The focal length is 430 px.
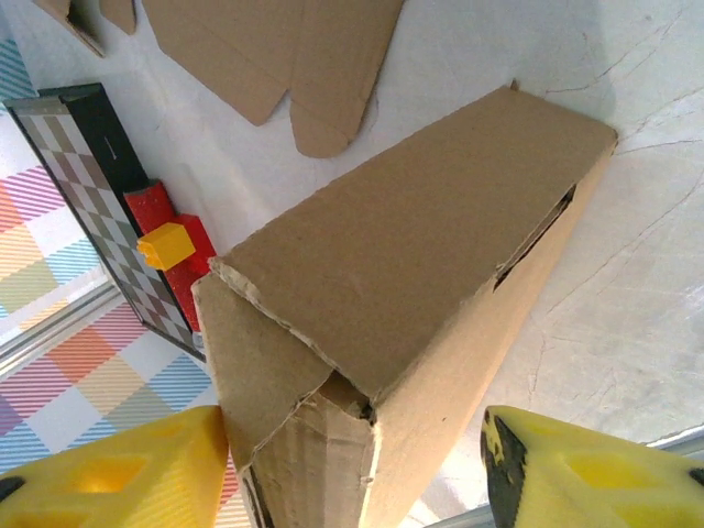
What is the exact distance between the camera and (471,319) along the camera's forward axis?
11.2 cm

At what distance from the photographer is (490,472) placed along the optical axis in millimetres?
90

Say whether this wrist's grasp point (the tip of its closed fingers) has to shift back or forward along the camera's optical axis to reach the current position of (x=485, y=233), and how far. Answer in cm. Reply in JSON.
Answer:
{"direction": "forward", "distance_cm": 2.7}

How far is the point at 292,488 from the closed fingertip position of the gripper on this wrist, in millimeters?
25

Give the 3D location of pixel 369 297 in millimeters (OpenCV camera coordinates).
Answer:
(5, 7, 100)

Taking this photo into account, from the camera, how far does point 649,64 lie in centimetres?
15.5

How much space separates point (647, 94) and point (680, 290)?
90 millimetres

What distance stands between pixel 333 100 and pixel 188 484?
0.221 meters

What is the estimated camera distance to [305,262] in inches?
4.16

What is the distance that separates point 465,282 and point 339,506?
63 mm

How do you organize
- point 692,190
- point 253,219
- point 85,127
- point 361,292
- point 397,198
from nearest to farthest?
point 361,292
point 397,198
point 692,190
point 253,219
point 85,127

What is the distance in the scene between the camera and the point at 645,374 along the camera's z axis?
0.226m

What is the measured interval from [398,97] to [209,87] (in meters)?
0.162

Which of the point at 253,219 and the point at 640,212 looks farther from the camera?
the point at 253,219

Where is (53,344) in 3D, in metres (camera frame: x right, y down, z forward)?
(-0.558, 0.151, 0.814)

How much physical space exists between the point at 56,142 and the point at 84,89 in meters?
0.086

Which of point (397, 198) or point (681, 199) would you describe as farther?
point (681, 199)

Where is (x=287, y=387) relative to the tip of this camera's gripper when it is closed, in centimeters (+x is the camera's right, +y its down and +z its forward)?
(-1.4, -1.0, -0.4)

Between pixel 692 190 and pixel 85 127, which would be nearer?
pixel 692 190

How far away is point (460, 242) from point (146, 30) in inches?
12.96

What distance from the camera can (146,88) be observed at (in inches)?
14.66

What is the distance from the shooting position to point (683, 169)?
16.6 cm

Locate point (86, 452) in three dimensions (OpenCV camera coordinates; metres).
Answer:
(-0.043, 0.031, 0.071)

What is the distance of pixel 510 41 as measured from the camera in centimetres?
17.8

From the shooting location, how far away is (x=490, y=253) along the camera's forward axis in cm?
11.5

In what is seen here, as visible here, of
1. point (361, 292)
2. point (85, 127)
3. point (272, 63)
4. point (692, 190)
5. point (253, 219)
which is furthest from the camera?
point (85, 127)

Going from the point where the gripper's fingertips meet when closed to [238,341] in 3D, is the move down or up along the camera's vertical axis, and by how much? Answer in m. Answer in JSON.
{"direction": "up", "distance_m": 0.018}
